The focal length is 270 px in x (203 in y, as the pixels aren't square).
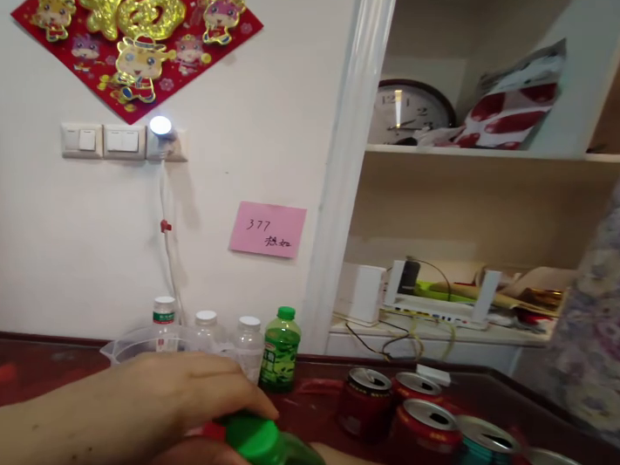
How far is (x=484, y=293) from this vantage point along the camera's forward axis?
0.807m

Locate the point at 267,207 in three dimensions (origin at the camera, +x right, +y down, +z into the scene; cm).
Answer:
(-8.9, -6.9, 57.5)

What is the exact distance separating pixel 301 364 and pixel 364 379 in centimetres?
23.8

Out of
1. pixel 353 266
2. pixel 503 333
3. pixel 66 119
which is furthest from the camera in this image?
pixel 503 333

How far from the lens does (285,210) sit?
1.936 feet

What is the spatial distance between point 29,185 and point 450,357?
107.6cm

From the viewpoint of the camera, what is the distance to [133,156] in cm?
48.3

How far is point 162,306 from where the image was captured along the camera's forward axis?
1.441ft

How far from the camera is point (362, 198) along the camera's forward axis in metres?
1.323

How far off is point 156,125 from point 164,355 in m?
0.481

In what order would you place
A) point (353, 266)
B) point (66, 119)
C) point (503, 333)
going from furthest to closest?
point (503, 333) > point (353, 266) > point (66, 119)

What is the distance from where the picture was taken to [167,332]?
435 millimetres

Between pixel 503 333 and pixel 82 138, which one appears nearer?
pixel 82 138

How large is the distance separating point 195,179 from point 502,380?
2.791 ft

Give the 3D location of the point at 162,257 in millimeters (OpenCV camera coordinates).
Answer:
(-302, 67, 512)

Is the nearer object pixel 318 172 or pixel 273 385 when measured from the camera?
pixel 273 385

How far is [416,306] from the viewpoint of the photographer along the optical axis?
34.38 inches

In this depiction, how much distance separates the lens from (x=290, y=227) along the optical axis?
1.959ft

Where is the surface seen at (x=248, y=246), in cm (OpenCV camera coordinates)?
(-12.7, 3.8, 57.2)

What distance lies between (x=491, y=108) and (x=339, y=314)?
775 millimetres

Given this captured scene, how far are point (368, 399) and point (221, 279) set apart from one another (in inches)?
13.85

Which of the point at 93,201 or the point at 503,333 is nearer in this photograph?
the point at 93,201

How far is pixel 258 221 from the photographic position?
1.888 ft
